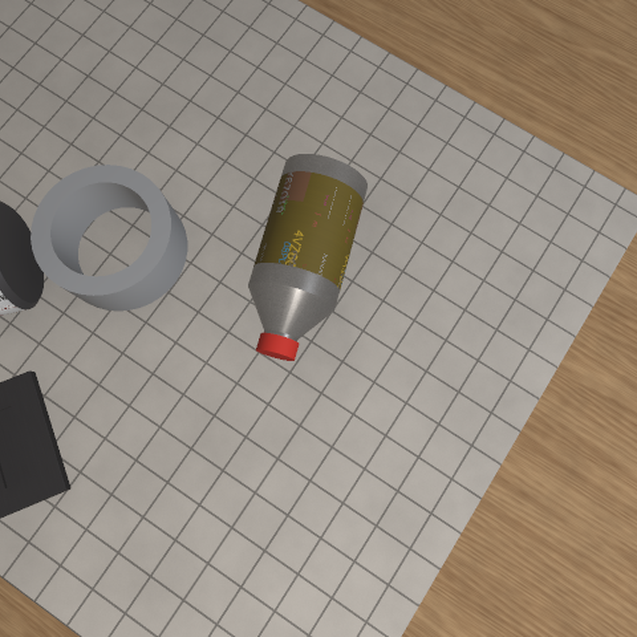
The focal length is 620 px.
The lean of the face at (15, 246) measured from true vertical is 0 deg.
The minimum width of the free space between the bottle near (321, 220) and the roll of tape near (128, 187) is 65 mm.
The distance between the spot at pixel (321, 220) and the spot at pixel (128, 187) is 156 mm.
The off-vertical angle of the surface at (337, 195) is 60 deg.
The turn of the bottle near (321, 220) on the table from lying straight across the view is 75 deg.
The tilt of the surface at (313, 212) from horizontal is 7 deg.
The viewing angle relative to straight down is 14 deg.
